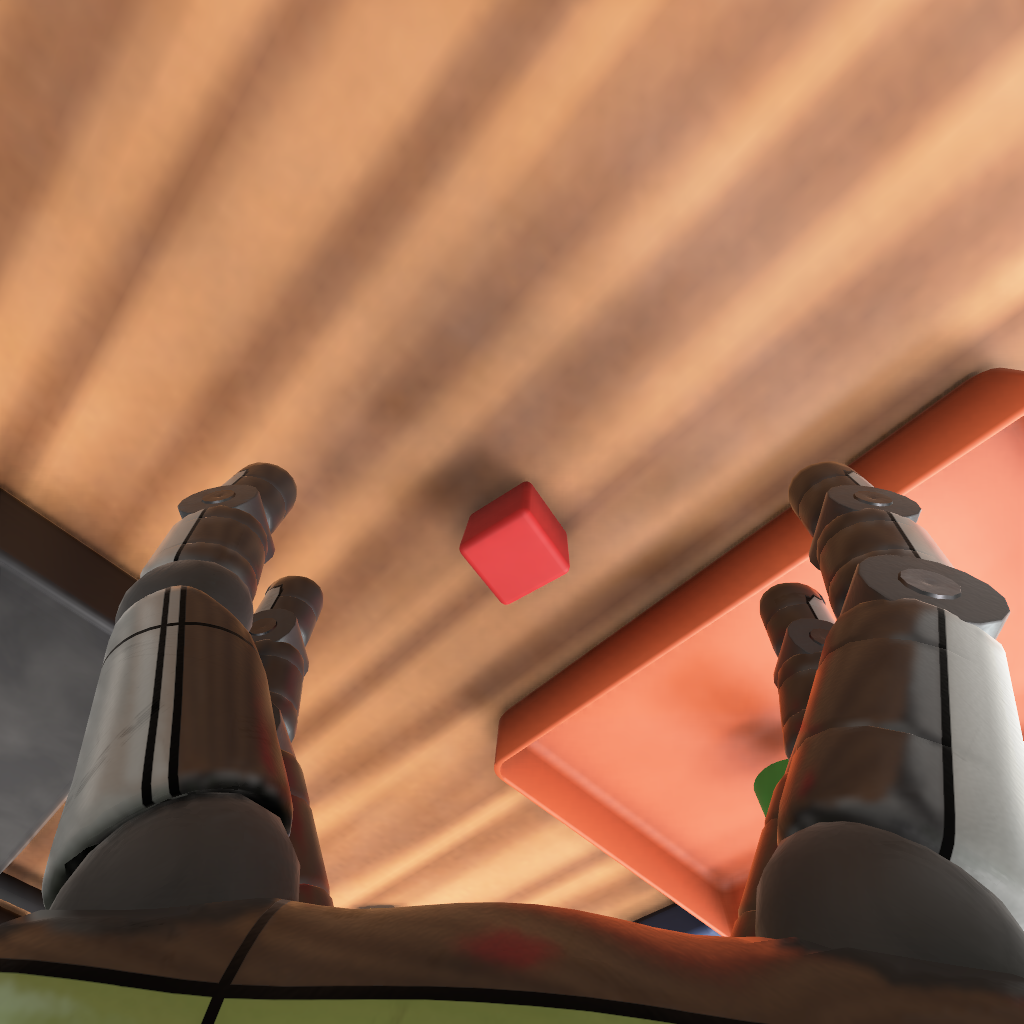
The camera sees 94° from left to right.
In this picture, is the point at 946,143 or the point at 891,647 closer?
the point at 891,647

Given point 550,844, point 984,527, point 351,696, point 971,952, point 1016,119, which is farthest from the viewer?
point 550,844

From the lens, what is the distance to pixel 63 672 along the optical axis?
0.22 meters

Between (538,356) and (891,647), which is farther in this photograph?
(538,356)

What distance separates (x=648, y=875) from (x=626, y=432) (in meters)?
0.24

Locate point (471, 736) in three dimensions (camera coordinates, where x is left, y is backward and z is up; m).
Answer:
(0.022, -0.261, -0.124)

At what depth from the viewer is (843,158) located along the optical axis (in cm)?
14.7

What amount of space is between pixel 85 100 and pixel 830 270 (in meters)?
0.25

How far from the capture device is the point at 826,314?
16.5 cm

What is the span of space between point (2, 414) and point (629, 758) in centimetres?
33.4

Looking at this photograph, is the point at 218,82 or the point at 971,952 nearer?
the point at 971,952

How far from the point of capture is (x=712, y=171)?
0.15 meters

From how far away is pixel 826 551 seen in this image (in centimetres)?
9.2

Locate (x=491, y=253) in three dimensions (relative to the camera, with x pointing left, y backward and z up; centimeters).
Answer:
(0.7, -16.3, 9.0)

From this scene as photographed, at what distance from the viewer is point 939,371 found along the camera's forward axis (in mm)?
170

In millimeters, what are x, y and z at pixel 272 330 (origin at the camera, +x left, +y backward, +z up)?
(91, -179, 69)

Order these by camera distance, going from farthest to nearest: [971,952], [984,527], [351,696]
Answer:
[351,696] > [984,527] > [971,952]

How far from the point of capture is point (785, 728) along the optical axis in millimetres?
100

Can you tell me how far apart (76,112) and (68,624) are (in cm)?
19.4

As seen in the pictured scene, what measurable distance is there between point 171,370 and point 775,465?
24.3cm

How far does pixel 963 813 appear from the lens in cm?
4.0

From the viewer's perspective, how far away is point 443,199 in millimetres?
158

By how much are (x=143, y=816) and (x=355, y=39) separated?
19.7 centimetres
